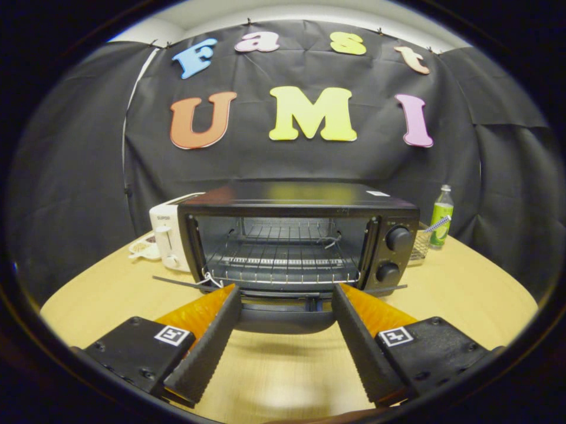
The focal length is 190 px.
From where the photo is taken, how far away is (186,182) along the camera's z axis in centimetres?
68.6

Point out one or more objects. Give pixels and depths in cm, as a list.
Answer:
- white appliance (170,236): 32.1 cm
- green bottle (443,211): 37.6 cm
- toaster oven (300,241): 43.5 cm

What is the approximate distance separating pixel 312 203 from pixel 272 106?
64.8 cm

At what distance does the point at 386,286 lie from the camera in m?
0.234

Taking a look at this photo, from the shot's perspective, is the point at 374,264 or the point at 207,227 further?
the point at 207,227

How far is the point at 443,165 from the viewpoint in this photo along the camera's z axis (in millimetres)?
604

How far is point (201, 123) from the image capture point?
0.658 meters

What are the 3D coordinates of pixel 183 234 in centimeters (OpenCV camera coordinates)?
(-13.2, 3.2, 23.2)

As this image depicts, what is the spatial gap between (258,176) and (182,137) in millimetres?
382

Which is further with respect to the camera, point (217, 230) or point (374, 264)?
point (217, 230)

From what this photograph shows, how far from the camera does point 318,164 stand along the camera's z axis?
0.666m

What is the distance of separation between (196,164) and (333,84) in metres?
0.696

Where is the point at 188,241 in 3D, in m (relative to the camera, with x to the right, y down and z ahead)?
(-0.127, 0.044, 0.234)

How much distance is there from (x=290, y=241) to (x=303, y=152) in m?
0.403

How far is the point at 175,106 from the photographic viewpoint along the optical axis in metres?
0.635

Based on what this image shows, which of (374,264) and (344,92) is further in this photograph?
(344,92)

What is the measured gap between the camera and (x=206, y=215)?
22.6 cm

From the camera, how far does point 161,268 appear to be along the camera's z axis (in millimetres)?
360
